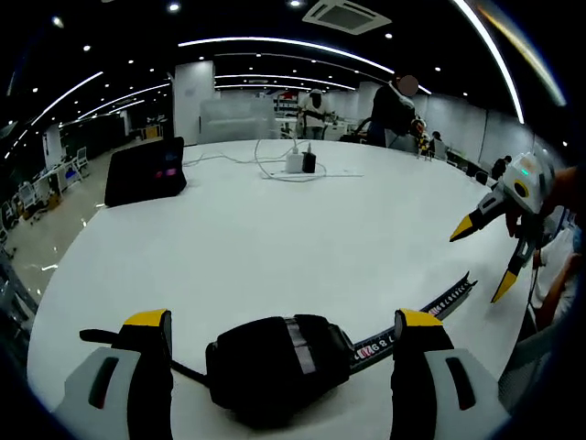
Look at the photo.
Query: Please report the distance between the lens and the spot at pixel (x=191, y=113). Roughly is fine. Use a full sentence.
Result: From the viewpoint of this photo, the spot at pixel (x=191, y=113) is 357 centimetres away.
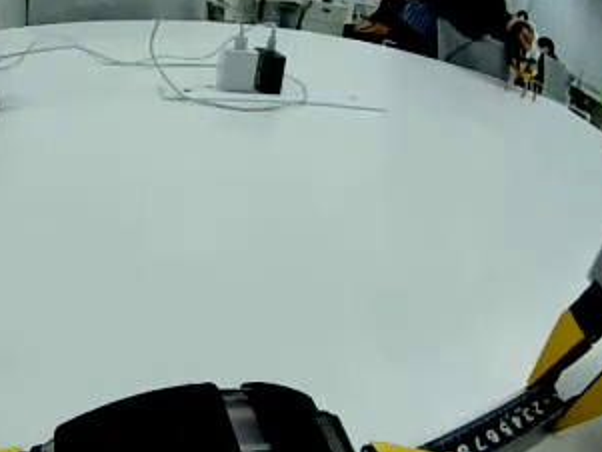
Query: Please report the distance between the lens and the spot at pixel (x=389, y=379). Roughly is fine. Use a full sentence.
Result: From the viewpoint of this photo, the spot at pixel (x=389, y=379) is 20 centimetres away.
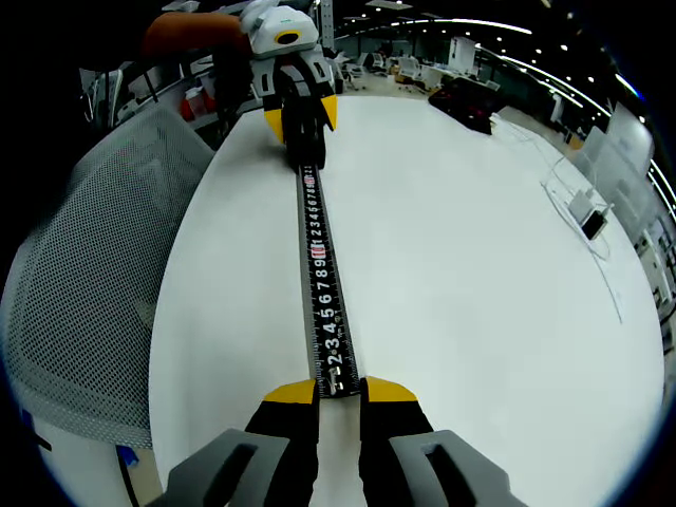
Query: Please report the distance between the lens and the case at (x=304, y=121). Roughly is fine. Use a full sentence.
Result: From the viewpoint of this photo, the case at (x=304, y=121) is 22 centimetres away.
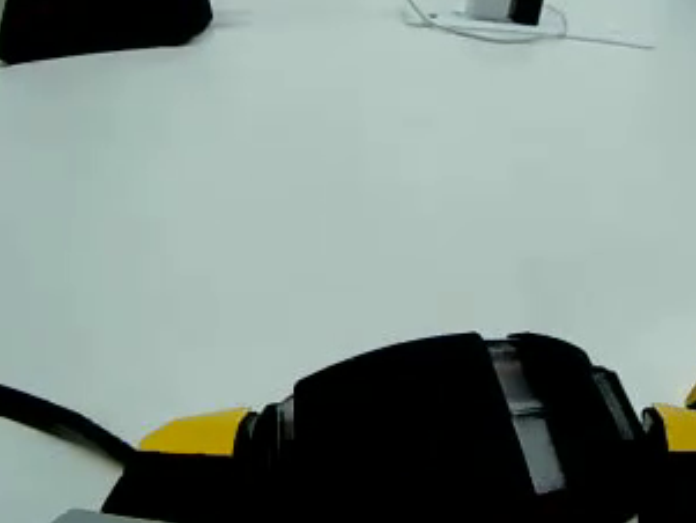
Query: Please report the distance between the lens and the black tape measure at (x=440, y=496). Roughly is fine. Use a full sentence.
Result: From the viewpoint of this photo, the black tape measure at (x=440, y=496) is 7 centimetres away.
